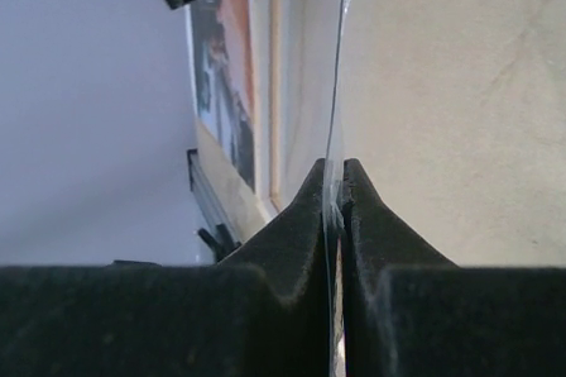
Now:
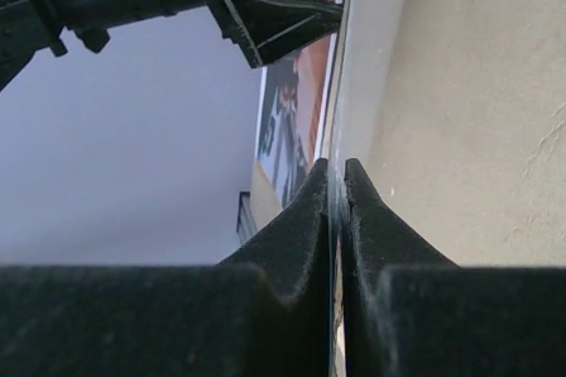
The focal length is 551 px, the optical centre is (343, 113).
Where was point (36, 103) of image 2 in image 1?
out of view
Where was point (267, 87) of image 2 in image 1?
[194, 41]
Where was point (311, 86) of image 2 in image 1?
[238, 36]
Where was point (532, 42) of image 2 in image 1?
out of view
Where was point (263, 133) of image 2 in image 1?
[199, 89]
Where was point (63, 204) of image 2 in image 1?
out of view
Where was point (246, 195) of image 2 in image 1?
[194, 152]
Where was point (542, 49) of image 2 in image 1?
out of view
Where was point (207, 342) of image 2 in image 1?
on the gripper
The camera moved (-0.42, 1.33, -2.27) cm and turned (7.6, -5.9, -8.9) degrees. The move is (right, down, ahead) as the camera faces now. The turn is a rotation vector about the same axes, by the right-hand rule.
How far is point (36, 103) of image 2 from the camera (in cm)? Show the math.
In image 1: out of view, so can't triangulate
Depth ≈ 74.3 cm
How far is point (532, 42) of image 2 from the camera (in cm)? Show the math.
In image 1: out of view, so can't triangulate
Depth ≈ 22.6 cm
